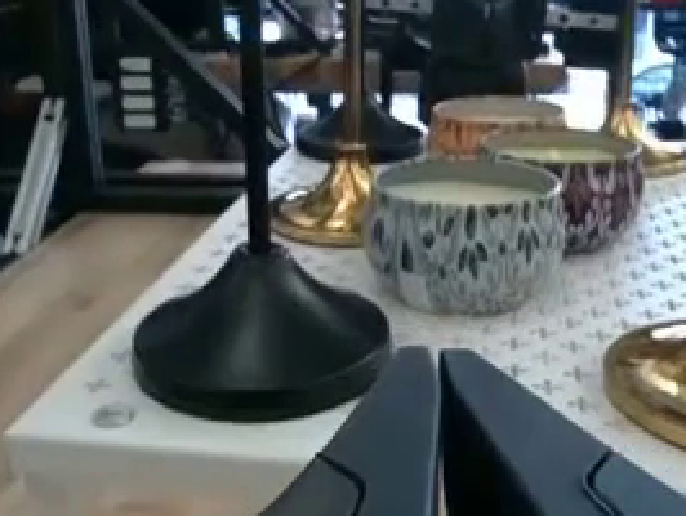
Input: Can you estimate how wide the round patterned candle jar at [465, 218] actually is? Answer in m. Format: JSON
Output: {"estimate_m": 0.056}
Input: In this picture, how far from the camera is the round patterned candle jar at [465, 218]? Answer in m. Format: JSON
Output: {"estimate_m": 0.226}
Input: Q: distance between the round patterned candle jar at [465, 218] and the black holder at [259, 349]? Answer in m. Format: JSON
Output: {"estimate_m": 0.068}
